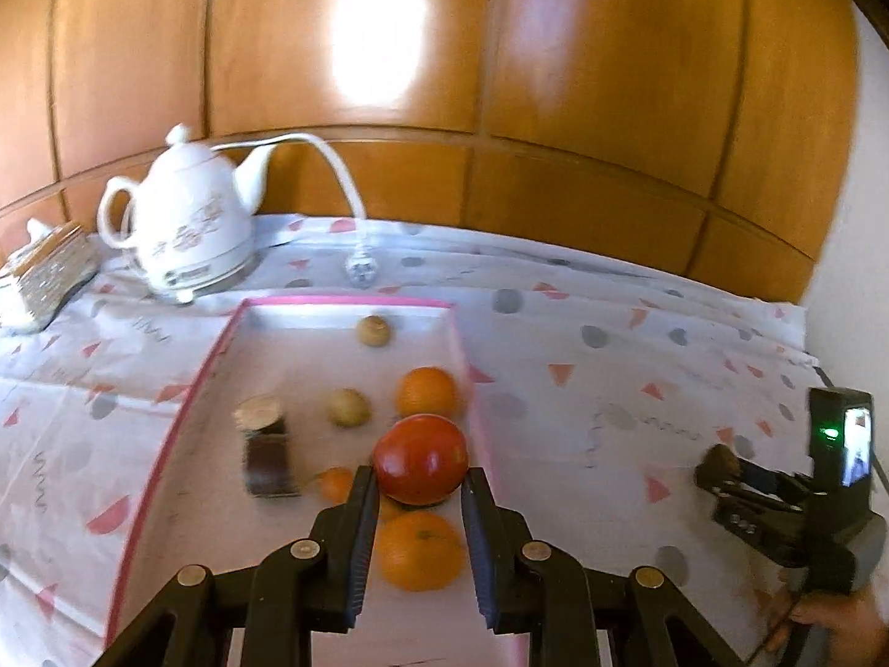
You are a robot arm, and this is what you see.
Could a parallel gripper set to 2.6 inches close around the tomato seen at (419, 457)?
Yes.
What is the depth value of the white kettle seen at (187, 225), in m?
0.318 metres.
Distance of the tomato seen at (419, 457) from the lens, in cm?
11.0 centimetres.
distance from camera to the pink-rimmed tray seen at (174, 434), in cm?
19.7 centimetres.
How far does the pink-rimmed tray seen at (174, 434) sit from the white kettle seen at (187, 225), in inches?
9.6 inches.
